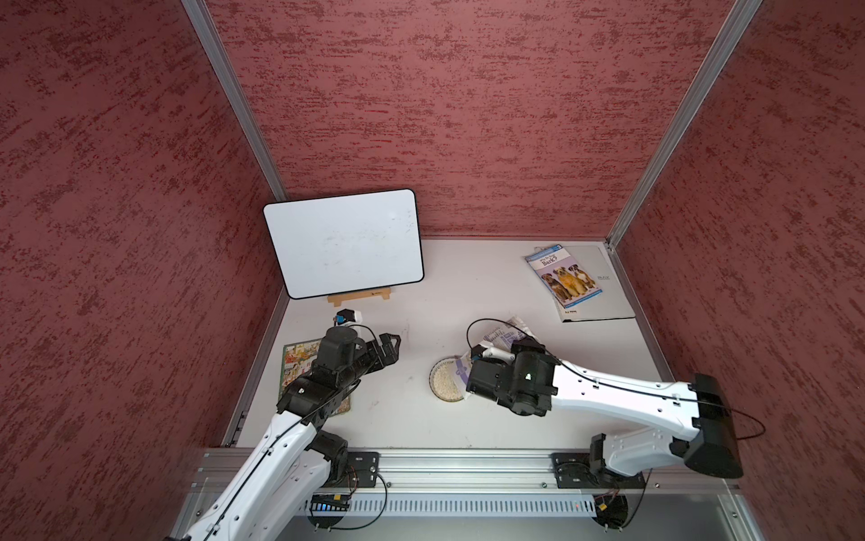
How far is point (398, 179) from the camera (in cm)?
107.1
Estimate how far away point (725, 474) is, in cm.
43.7
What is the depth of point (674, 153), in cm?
95.6
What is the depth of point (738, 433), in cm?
74.3
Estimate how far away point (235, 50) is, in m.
0.794
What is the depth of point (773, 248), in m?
0.670
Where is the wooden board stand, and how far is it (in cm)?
(337, 299), 99.8 cm
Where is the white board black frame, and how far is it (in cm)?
(327, 245), 94.6 cm
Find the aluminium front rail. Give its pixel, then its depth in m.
(410, 491), 1.035 m
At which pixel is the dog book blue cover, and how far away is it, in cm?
(572, 285), 107.0 cm
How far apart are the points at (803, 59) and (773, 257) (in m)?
0.375
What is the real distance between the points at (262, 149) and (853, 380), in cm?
139.5
